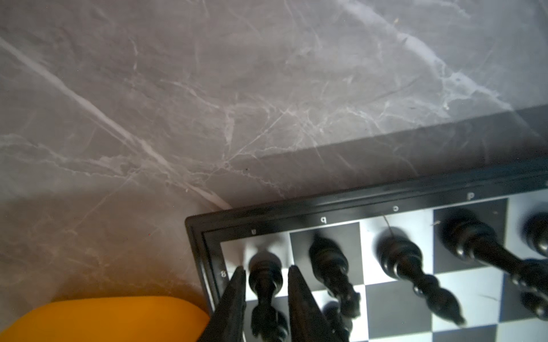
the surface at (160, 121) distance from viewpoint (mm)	108
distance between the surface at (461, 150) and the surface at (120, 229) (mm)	207
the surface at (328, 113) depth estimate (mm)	105
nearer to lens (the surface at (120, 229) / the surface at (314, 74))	surface at (314, 74)
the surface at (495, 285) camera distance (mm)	102
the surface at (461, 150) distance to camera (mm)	108
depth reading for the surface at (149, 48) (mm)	100
